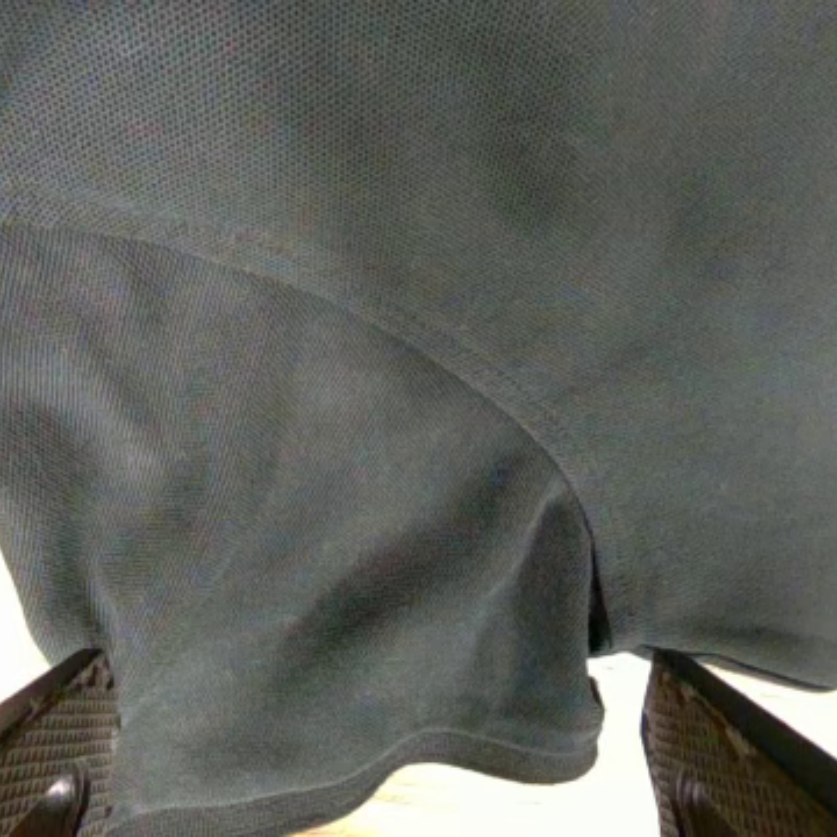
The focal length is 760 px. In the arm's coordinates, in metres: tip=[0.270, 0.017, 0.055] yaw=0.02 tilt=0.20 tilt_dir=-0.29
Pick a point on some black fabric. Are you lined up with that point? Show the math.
Black fabric: at (410, 315)
Where the gripper would land: (318, 423)
Offset right in the image ≈ 0.018 m
Offset up in the image ≈ 0.023 m
Image right, in the arm's axes = (cos(yaw), sin(yaw)) = (cos(0.02), sin(0.02)) = (1.000, 0.020)
Image up, in the arm's axes = (-sin(yaw), cos(yaw)) = (-0.020, 1.000)
Move = offset right × image right + offset up × image up = 0.018 × (1.000, 0.020) + 0.023 × (-0.020, 1.000) = (0.018, 0.023) m
New position = tip + move = (0.270, 0.017) + (0.018, 0.023) = (0.288, 0.040) m
Distance to move = √(0.018² + 0.023²) = 0.029 m
Lined up (within 0.02 m)? 0.029 ≥ 0.02, so no
